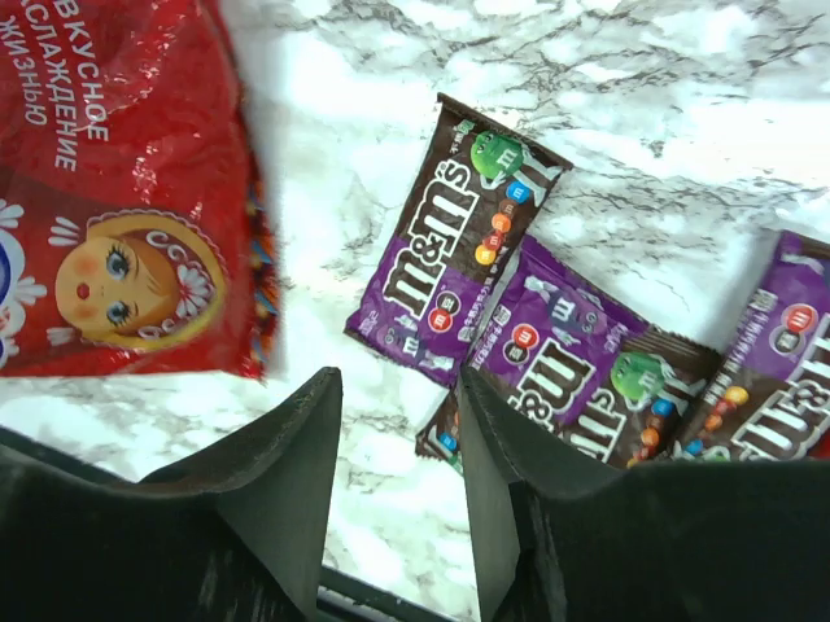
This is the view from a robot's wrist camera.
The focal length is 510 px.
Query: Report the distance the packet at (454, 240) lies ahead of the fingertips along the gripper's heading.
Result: 8.7 centimetres
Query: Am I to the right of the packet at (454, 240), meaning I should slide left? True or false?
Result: false
